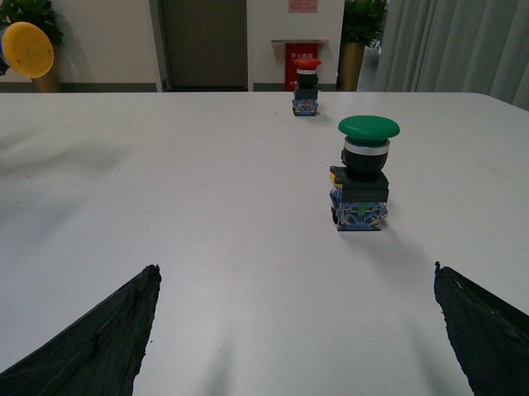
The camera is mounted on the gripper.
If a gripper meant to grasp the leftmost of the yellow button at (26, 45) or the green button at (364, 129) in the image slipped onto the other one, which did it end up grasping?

the green button

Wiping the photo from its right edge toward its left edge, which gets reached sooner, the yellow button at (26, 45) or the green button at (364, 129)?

the green button

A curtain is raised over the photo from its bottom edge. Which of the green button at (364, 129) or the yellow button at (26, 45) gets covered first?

the green button

